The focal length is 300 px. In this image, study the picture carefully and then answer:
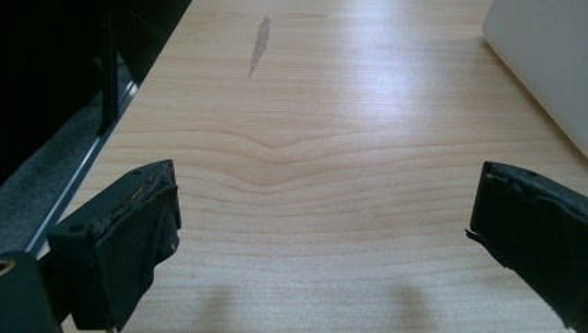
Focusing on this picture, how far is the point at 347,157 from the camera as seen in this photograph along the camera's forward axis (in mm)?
157

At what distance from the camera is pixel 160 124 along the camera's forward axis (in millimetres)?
174

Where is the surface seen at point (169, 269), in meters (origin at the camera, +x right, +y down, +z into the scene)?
(-0.049, 0.040, 0.118)

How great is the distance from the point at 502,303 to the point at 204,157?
143mm

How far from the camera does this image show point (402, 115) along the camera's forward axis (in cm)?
18.0

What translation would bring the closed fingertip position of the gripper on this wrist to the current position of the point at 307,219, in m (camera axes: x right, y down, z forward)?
(-0.004, 0.016, 0.019)

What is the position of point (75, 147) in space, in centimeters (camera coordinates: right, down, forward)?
(-78.4, -6.8, 107.1)

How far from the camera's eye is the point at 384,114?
180 mm

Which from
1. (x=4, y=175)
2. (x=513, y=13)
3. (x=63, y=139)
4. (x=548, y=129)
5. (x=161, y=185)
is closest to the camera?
(x=161, y=185)

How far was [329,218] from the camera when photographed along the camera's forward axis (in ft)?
0.439

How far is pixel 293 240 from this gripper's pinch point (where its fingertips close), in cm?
2.9

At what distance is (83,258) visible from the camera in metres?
0.055

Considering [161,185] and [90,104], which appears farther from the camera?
[90,104]

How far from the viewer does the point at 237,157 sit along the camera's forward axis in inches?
6.18

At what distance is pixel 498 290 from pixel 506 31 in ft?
0.601

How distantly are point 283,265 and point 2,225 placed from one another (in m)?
1.142

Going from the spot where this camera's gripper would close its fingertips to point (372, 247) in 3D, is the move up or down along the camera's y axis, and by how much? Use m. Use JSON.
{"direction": "down", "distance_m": 0.026}

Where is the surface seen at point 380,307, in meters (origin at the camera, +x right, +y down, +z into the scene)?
(0.032, 0.051, 0.109)

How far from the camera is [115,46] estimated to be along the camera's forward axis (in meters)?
1.125

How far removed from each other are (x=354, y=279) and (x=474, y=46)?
0.712 feet

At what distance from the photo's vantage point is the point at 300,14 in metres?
0.270

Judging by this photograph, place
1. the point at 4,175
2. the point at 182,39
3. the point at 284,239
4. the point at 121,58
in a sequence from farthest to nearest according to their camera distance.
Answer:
the point at 121,58 → the point at 4,175 → the point at 182,39 → the point at 284,239

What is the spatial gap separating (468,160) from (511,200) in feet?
0.288

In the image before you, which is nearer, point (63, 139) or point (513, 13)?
point (513, 13)

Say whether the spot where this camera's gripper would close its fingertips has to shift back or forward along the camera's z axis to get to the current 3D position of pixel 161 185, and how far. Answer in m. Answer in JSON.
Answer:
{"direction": "back", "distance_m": 0.034}
